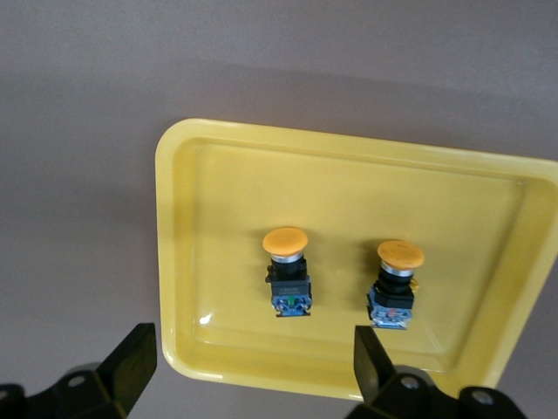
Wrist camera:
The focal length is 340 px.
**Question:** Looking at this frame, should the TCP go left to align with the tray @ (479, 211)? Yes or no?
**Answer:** No.

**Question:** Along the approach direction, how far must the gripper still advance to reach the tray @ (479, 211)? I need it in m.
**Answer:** 0.136 m.

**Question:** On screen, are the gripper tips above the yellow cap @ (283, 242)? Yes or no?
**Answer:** No.

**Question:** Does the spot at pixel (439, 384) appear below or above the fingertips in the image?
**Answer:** Below.

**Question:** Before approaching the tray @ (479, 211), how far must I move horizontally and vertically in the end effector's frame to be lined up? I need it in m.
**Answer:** Right 0.187 m; up 0.043 m.

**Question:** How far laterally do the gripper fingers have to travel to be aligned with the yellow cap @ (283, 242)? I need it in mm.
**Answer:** Right 14 mm.

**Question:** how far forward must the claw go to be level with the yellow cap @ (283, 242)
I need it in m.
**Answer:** 0.135 m.

